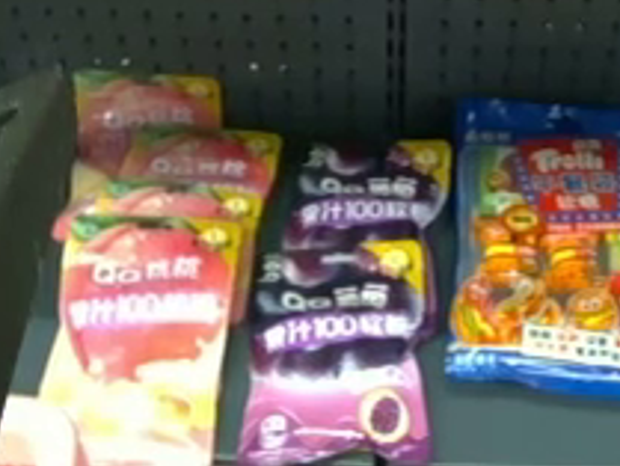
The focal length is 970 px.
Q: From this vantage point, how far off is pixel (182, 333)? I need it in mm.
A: 595
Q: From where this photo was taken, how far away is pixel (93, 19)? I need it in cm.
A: 68.1
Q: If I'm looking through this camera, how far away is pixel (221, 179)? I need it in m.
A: 0.673
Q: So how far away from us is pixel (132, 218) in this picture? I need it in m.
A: 0.645
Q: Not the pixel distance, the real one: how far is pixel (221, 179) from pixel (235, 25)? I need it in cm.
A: 10.9
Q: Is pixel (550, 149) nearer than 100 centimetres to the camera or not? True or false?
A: true
